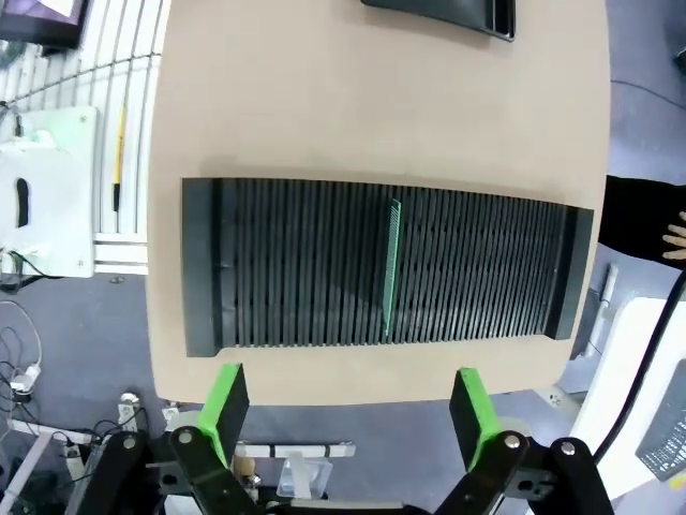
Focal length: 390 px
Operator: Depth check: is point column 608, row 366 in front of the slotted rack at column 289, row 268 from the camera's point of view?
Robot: No.
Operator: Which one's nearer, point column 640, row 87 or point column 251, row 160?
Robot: point column 251, row 160
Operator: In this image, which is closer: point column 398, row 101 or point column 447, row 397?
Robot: point column 398, row 101
